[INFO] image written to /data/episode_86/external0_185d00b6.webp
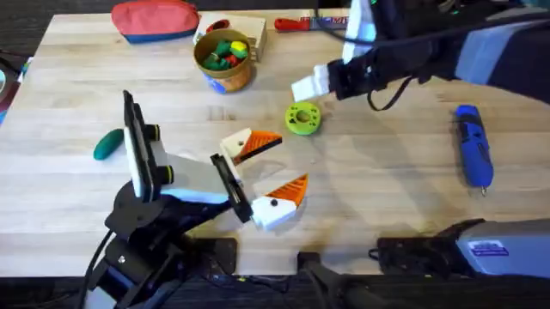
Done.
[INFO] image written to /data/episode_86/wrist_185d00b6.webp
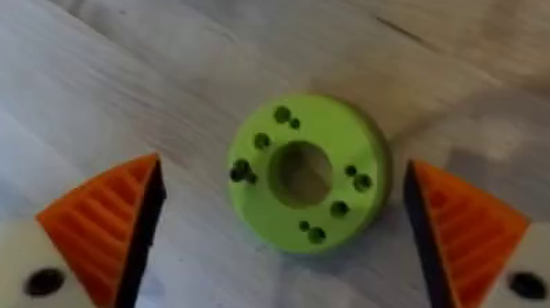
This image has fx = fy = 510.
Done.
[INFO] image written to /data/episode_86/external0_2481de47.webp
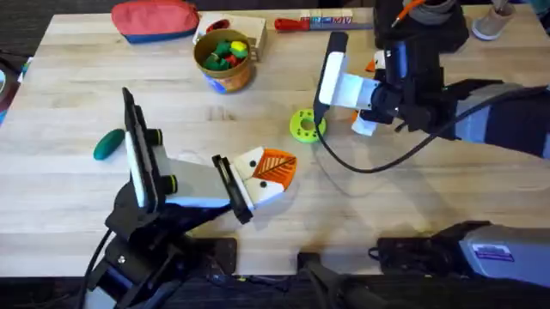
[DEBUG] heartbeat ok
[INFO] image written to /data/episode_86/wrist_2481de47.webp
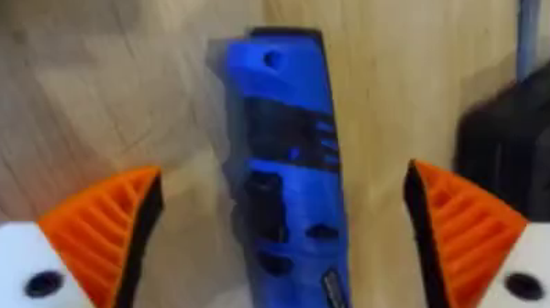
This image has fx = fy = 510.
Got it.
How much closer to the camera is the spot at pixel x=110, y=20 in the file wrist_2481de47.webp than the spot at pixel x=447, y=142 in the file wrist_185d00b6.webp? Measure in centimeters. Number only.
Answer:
8.9
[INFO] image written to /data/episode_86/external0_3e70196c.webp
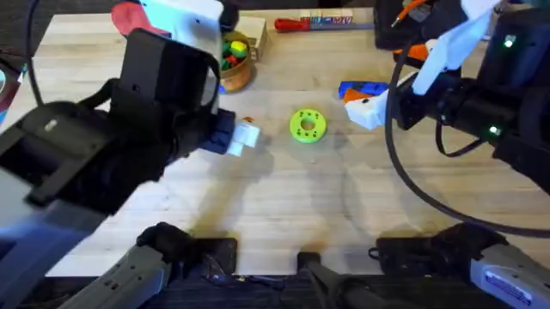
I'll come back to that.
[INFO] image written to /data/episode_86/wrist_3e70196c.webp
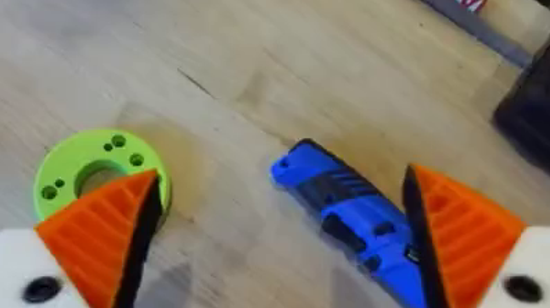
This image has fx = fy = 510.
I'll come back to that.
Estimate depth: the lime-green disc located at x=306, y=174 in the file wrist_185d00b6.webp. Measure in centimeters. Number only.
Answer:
28.9
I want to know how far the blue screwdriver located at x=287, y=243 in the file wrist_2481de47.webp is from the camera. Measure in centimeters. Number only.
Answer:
21.5
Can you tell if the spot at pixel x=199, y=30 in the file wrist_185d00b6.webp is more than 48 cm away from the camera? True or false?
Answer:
False
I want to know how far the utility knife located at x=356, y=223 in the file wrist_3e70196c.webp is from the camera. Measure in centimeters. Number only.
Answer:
35.6
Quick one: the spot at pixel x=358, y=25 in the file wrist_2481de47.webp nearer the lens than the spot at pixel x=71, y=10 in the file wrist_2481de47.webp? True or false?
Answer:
False
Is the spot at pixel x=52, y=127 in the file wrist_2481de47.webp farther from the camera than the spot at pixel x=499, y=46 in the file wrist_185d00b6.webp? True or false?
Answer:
False
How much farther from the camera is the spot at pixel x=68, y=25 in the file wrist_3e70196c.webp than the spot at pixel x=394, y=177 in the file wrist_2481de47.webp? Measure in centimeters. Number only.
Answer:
8.6
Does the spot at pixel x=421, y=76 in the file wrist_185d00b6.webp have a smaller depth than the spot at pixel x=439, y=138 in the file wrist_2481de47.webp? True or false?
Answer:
True
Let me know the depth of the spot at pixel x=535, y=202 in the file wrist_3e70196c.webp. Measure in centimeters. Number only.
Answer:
44.1
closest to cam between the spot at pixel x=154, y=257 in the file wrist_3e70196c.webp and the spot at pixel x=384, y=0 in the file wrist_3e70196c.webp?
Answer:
spot at pixel x=154, y=257 in the file wrist_3e70196c.webp
